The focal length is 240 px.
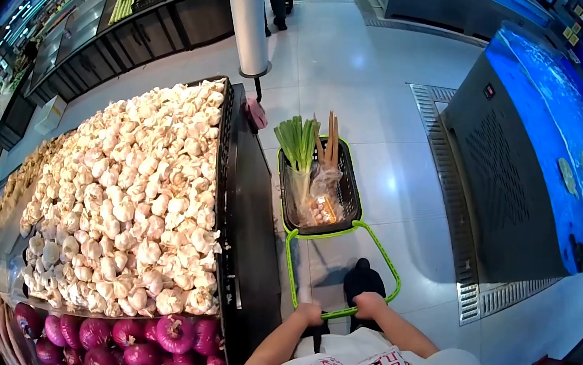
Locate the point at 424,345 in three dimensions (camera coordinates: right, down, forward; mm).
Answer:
(266, 337, 363)

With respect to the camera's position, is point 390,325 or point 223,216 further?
point 223,216

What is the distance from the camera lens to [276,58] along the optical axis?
213.4 cm

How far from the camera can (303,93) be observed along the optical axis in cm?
188.2

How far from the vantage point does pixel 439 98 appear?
1792 mm

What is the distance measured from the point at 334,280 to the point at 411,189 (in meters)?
0.81

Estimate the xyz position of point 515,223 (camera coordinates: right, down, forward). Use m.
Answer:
(1.245, 0.203, 0.918)

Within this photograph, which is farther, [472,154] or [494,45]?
[472,154]

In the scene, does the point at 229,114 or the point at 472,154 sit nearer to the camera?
the point at 229,114

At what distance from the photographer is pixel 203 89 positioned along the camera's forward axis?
72.8cm

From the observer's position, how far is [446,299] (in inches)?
47.58

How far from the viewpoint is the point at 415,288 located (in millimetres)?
1292

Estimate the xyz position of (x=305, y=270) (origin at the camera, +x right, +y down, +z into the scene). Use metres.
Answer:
(0.076, 0.528, 1.395)

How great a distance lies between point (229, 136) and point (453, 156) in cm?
164.0

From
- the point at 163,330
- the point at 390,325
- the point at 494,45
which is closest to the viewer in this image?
the point at 163,330

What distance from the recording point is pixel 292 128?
47.11 inches

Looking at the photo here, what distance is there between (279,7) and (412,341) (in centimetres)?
270.8

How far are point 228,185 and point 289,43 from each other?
6.534 feet

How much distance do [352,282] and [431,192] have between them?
0.84m

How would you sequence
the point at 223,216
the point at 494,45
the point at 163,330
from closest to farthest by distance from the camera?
the point at 163,330 → the point at 223,216 → the point at 494,45

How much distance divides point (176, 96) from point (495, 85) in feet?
5.44

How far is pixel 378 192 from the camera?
157.9cm

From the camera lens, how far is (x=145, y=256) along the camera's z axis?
0.49 m
